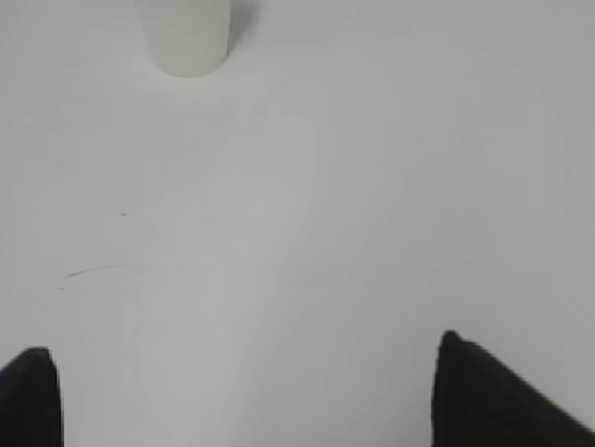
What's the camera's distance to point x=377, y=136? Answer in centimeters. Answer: 45.6cm.
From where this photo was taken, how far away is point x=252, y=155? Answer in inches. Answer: 17.4in.
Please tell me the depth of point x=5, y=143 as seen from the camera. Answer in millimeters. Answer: 438mm.
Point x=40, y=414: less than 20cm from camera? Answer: Yes.
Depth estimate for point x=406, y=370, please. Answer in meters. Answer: 0.365m.
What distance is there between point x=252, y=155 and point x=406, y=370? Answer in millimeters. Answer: 163mm.
